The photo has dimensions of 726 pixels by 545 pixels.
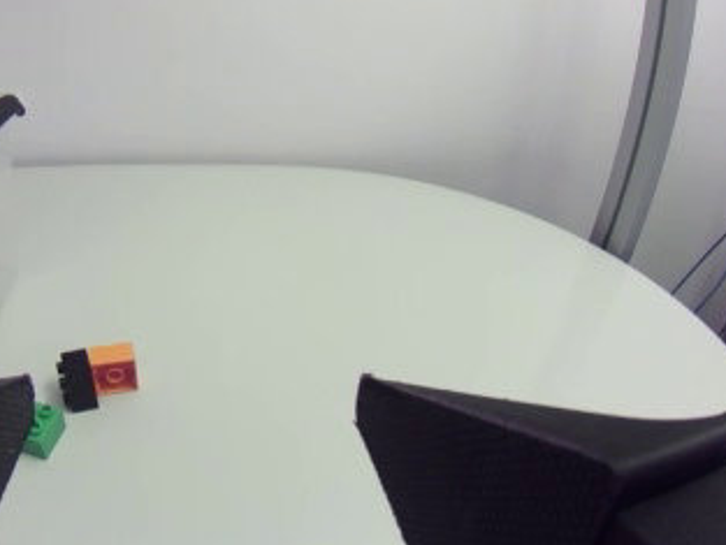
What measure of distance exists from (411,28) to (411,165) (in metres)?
0.21

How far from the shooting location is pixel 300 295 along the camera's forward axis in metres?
0.48

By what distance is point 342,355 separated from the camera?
1.386 feet

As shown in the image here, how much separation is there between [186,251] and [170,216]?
0.257ft

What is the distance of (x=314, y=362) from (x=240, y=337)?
0.07 metres

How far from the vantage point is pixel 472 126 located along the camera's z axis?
2.651 feet

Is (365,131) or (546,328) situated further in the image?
(365,131)

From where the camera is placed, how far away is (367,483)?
12.75 inches

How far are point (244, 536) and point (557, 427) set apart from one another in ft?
0.86

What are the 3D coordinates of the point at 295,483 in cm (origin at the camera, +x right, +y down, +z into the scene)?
(-3.6, 13.3, 31.3)

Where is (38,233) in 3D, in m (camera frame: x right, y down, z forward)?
(-0.348, -0.042, 0.493)

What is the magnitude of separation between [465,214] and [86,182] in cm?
50.1

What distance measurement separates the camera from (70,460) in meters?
0.28

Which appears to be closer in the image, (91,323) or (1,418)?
(1,418)

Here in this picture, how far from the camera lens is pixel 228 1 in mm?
613

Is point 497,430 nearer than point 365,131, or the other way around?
point 497,430

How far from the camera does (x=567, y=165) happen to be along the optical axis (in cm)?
89.8

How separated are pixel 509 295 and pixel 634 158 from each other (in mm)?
287

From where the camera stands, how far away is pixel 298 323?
0.45 m

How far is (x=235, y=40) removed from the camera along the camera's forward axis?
64.5cm

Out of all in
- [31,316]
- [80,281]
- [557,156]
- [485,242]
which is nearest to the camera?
[31,316]

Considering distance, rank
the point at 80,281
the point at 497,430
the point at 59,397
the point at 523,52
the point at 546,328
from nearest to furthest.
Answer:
1. the point at 497,430
2. the point at 59,397
3. the point at 80,281
4. the point at 546,328
5. the point at 523,52

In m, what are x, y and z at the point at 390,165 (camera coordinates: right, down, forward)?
(0.047, -0.162, 0.809)
